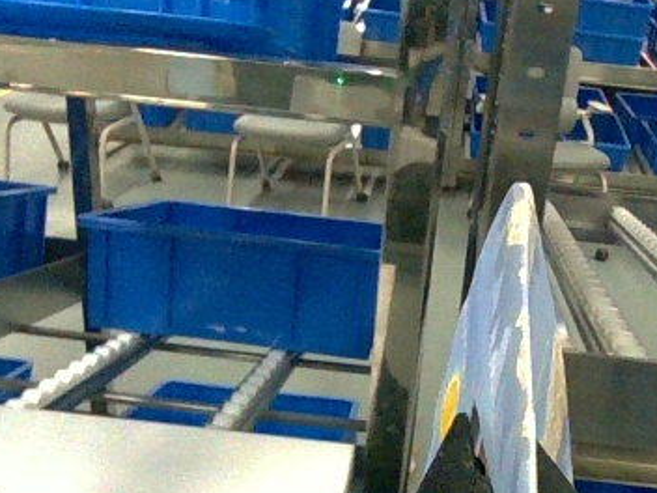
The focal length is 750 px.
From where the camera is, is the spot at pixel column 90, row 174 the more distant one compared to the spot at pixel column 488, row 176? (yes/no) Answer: yes
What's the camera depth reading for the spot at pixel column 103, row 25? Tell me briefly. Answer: Maybe 620mm.
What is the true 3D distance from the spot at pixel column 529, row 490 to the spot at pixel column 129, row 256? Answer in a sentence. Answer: I'd say 1136mm.
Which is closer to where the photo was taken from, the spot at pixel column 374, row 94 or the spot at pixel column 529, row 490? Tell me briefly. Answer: Should be the spot at pixel column 529, row 490.
